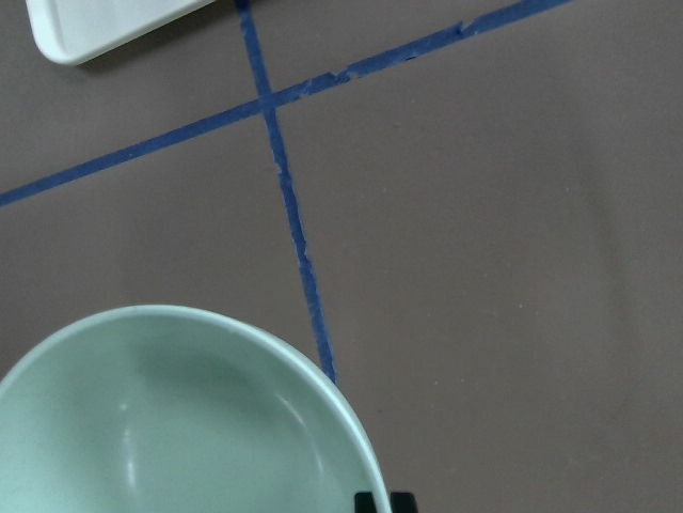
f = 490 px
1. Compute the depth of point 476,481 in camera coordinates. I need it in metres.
That's 0.30 m.
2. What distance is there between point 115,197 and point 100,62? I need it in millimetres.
Roughly 102 mm.
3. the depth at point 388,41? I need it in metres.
I'd say 0.31 m.
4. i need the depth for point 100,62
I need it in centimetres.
Roughly 37 cm from the viewpoint.
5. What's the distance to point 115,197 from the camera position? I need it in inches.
I'd estimate 15 in.
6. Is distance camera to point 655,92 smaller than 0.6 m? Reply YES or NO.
YES
